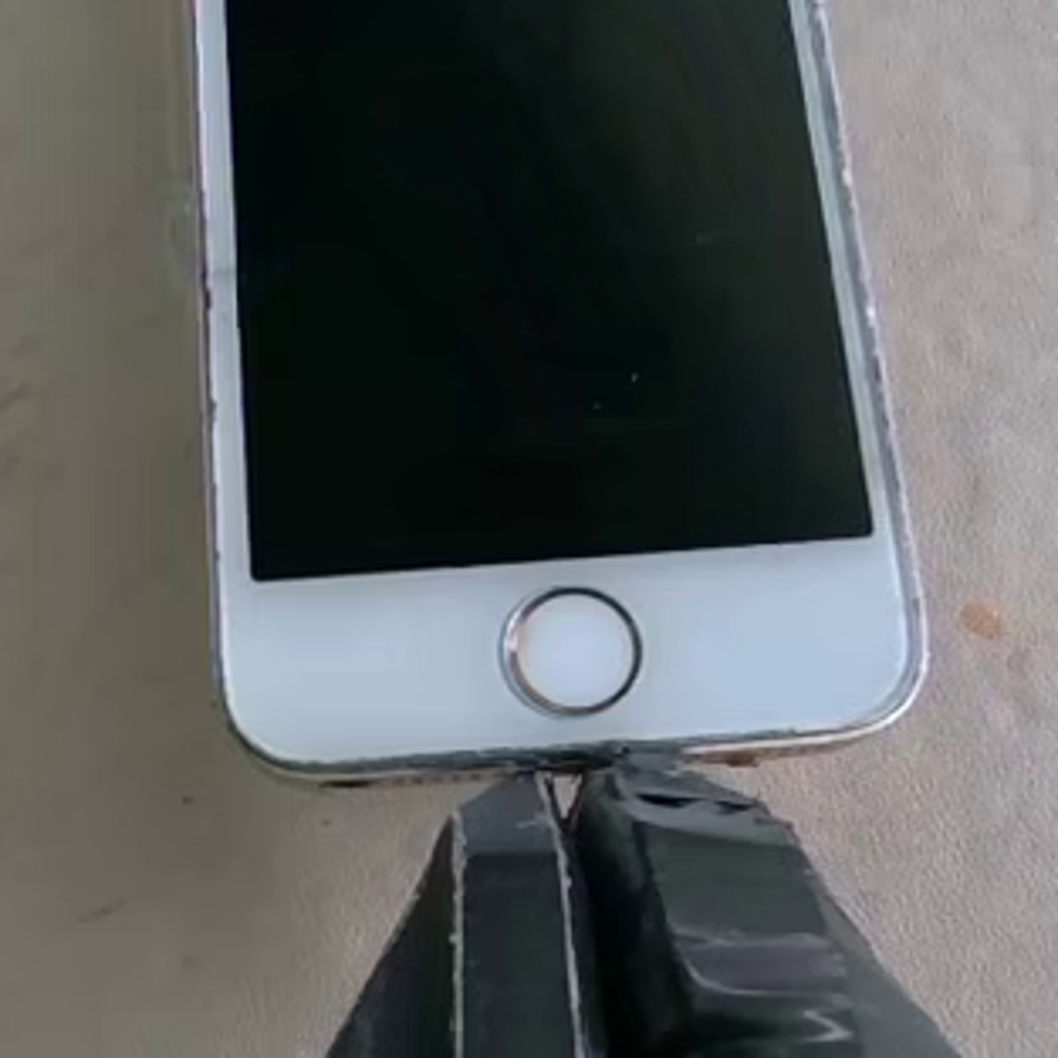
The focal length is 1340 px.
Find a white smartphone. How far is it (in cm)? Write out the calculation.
Pixel: (562, 501)
Endpoints: (206, 339), (871, 308)
Size in pixels = √((871 − 206)² + (339 − 308)²) = 666 px
Physical size ≈ 5.6 cm
Distance from the camera = focal length × physical size ÷ size in pixels = 1340 × 5.6 ÷ 666 = 11.3 cm
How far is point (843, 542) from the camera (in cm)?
10.8
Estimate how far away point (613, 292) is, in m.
0.11
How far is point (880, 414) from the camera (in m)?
0.11
